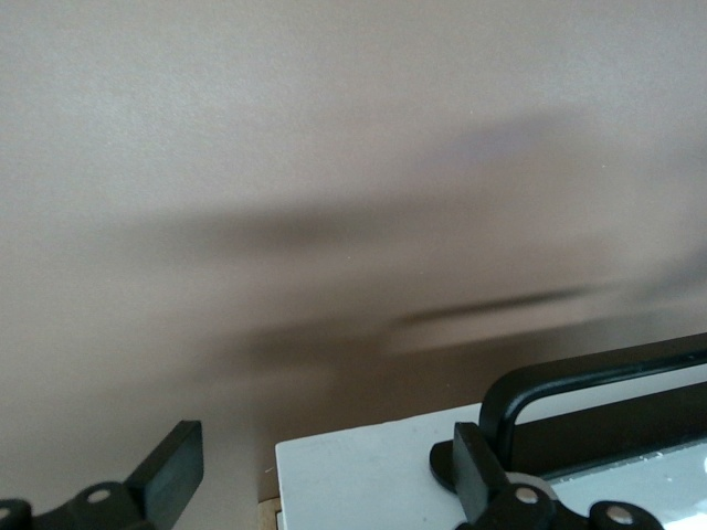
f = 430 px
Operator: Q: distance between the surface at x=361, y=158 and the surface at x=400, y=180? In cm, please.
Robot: 2.9
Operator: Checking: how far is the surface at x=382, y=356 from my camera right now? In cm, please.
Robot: 30.7
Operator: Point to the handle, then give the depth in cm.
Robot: x=574, y=381, 16.3 cm
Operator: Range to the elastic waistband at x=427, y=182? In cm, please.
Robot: Not found.
